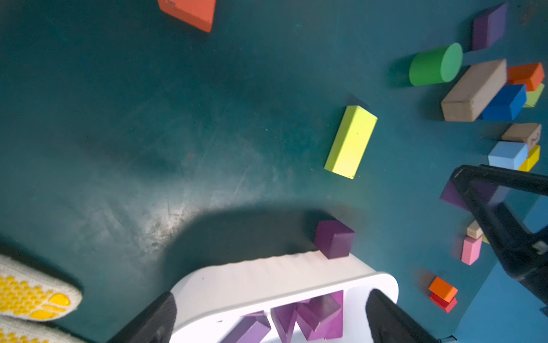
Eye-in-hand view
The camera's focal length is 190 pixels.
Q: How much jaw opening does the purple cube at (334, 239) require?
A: approx. 4.0 cm
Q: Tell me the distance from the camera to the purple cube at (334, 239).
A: approx. 19.7 cm
